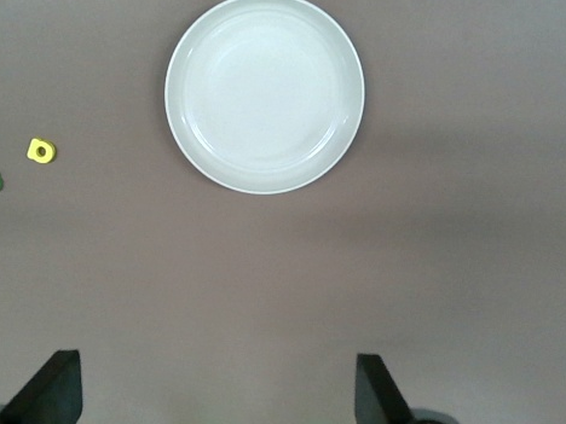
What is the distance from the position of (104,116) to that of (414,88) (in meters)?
0.325

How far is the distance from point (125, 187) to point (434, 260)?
367 mm

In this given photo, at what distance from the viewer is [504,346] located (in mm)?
618

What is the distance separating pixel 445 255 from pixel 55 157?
457 millimetres

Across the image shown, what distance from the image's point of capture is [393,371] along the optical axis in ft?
2.041

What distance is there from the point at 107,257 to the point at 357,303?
0.304 meters

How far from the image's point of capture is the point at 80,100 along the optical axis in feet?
1.540

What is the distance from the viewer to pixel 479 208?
1.791ft

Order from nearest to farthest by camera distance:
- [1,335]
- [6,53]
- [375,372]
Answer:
1. [375,372]
2. [6,53]
3. [1,335]

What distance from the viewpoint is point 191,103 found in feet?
1.539

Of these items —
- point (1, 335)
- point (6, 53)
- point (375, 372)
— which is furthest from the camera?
point (1, 335)

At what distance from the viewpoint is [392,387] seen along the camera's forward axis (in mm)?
130

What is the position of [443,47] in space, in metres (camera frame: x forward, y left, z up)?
(0.479, -0.162, 0.168)

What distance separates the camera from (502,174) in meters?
0.533

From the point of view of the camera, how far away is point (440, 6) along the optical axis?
18.26 inches

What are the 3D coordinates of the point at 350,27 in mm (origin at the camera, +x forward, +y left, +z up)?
(464, -67, 185)

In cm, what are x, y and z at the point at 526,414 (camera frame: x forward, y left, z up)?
(66.2, -32.9, -27.5)

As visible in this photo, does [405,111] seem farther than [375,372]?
Yes

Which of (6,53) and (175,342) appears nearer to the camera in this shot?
(6,53)

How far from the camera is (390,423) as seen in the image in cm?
11.7

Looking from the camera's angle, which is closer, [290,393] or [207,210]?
[207,210]

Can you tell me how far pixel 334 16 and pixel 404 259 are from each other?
285mm

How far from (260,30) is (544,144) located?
13.09 inches
